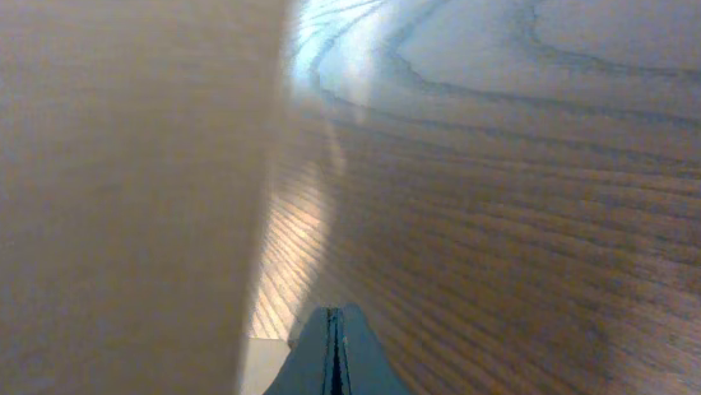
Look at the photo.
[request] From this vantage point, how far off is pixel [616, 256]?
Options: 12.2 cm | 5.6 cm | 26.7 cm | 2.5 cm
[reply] 12.2 cm
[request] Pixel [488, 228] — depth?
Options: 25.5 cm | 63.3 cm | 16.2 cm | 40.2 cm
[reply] 16.2 cm
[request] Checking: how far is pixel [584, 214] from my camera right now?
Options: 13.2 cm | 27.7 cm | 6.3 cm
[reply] 13.2 cm
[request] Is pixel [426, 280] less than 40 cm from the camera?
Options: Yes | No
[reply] Yes
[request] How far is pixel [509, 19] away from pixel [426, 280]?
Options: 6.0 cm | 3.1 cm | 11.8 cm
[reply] 11.8 cm
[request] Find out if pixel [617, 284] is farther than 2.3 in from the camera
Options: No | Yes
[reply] Yes
